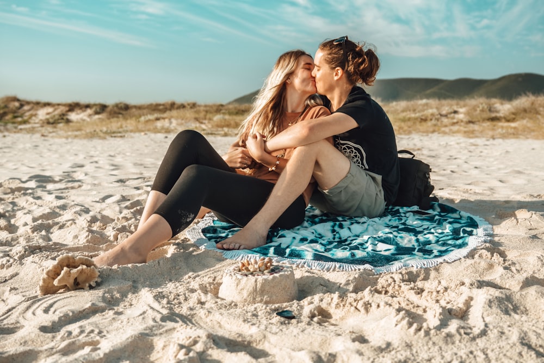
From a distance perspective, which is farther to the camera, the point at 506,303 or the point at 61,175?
the point at 61,175

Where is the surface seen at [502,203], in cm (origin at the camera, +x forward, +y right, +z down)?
(407, 198, 19)

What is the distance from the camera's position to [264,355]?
5.70 feet

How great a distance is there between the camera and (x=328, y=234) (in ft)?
10.6

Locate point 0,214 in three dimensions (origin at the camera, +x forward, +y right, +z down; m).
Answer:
(3.88, -2.21, 0.27)

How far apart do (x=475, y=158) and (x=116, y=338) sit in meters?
7.03

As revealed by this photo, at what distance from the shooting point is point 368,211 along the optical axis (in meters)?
3.47

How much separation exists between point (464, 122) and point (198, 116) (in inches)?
386

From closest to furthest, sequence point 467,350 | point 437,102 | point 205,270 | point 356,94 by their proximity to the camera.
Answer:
point 467,350 → point 205,270 → point 356,94 → point 437,102

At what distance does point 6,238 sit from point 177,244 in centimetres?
122

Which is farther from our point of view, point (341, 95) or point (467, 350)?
point (341, 95)

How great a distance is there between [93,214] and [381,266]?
2.39 meters

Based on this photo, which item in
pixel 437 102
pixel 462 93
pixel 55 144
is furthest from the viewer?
pixel 462 93

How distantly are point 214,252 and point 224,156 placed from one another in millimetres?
990

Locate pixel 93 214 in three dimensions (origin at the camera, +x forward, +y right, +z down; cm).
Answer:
(383, -144, 26)

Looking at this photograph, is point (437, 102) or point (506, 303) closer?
point (506, 303)

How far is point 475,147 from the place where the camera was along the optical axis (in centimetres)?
949

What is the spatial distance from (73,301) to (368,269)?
58.9 inches

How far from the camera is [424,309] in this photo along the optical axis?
2.06 metres

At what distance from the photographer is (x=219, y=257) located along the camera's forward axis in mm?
2824

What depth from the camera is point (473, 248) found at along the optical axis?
2857 mm

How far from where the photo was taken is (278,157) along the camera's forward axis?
128 inches

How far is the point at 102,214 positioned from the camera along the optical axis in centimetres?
385
